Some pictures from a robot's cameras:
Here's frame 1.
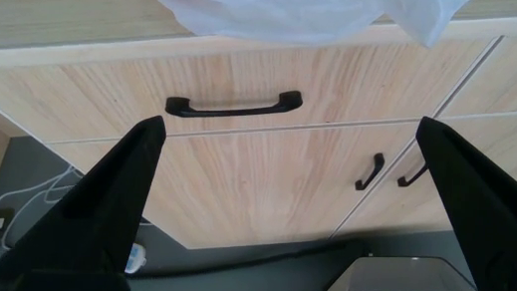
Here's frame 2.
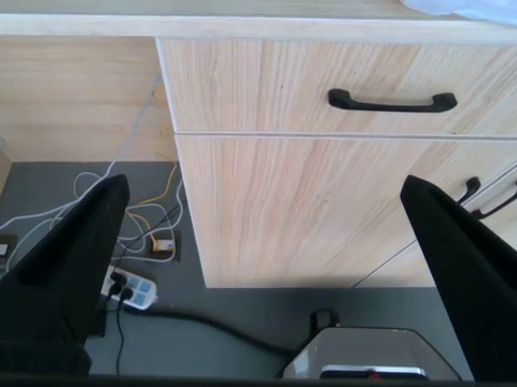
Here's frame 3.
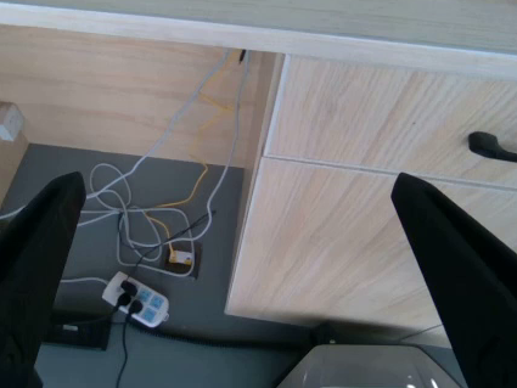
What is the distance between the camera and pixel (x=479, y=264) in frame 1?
3.6 inches
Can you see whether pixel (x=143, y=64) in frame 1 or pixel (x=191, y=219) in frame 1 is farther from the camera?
pixel (x=191, y=219) in frame 1
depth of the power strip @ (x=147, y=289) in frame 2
39.3 inches
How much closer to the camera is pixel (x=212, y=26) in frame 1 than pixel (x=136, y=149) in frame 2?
35.5 inches
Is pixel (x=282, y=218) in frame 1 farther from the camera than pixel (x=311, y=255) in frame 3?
yes
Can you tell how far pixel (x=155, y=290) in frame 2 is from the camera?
39.6 inches
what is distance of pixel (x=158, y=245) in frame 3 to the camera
42.0 inches
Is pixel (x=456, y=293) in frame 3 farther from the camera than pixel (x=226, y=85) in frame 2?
no
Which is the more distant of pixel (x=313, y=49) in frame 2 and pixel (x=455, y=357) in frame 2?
pixel (x=455, y=357) in frame 2
